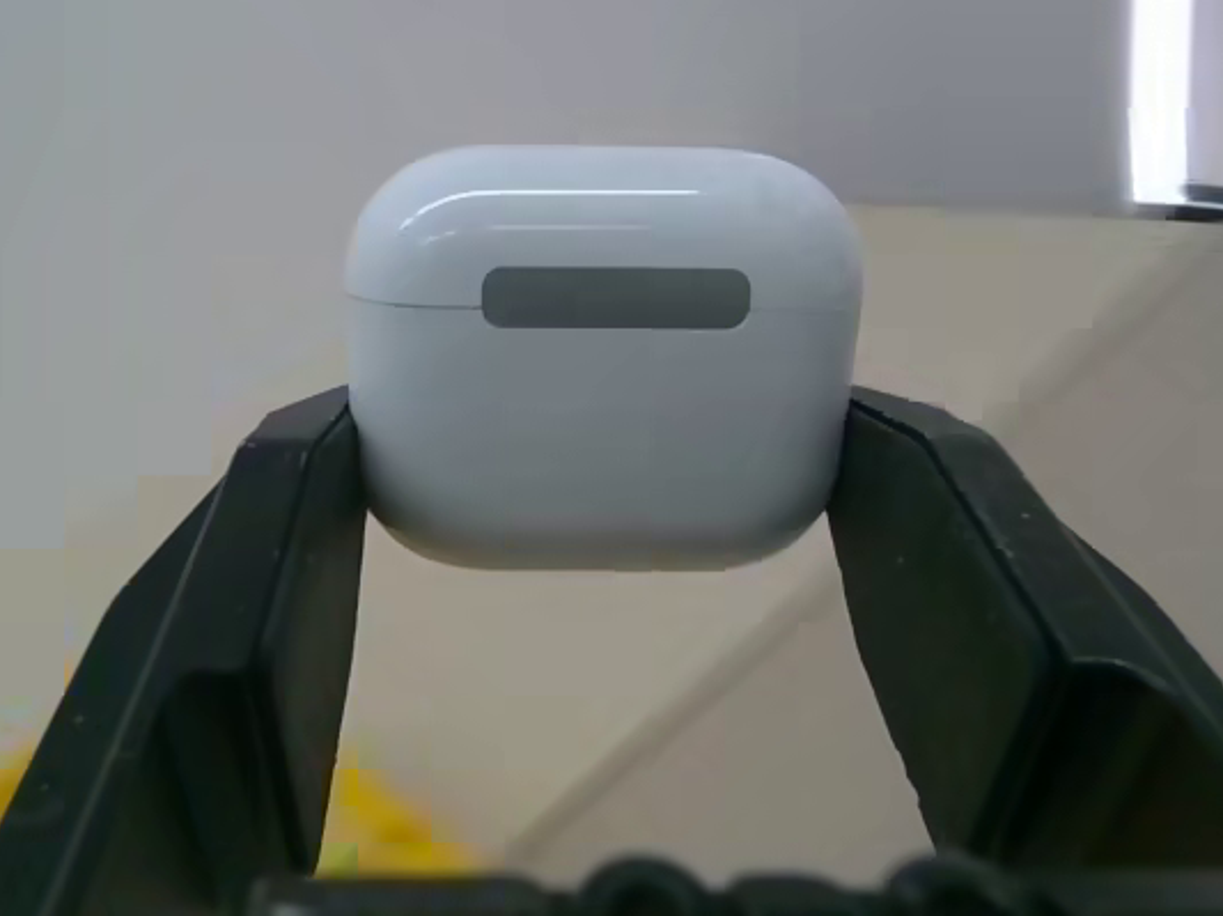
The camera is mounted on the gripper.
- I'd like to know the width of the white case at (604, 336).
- About 4.8cm across.
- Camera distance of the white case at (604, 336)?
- Close to 8.4cm.
